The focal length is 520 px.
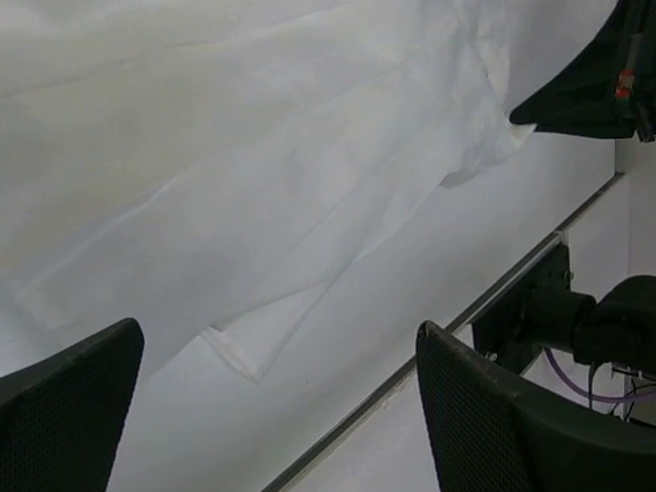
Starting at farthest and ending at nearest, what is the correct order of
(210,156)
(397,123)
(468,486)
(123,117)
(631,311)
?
(631,311) → (397,123) → (210,156) → (123,117) → (468,486)

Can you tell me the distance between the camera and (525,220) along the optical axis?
0.555 meters

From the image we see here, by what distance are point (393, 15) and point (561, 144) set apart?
0.984 feet

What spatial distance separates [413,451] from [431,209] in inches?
8.48

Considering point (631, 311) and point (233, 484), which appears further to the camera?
point (631, 311)

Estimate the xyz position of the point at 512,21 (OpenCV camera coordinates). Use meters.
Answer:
(0.164, -0.200, 0.481)

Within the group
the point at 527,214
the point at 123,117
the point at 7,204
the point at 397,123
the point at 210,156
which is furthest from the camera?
the point at 527,214

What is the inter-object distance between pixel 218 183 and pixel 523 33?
353 millimetres

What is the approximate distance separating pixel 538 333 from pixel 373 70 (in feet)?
1.079

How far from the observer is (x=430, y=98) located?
0.416 m

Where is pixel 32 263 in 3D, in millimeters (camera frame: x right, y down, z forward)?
(-136, 8, 230)

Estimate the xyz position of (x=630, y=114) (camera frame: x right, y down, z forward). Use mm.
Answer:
(215, -93, 386)

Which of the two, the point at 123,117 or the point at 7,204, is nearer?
the point at 7,204

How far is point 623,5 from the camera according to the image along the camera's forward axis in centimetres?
39.9

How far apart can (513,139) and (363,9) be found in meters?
0.212

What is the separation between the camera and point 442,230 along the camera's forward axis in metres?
0.453

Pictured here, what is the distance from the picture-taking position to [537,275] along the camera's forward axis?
1.873ft

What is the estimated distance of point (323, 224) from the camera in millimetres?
354

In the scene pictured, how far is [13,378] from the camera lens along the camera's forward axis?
0.310 feet

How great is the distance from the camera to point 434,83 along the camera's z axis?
416mm

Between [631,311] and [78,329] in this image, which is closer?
[78,329]

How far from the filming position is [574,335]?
0.504 metres

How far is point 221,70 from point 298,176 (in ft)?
0.265
